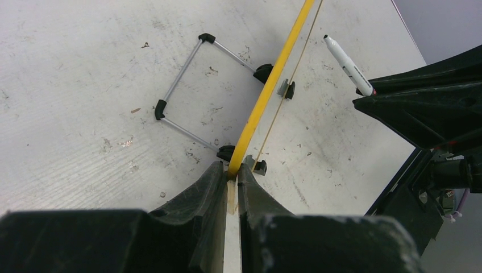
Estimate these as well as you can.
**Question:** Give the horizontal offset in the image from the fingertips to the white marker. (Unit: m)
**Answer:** 0.092 right

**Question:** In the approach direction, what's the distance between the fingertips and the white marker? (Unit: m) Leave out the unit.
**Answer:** 0.098

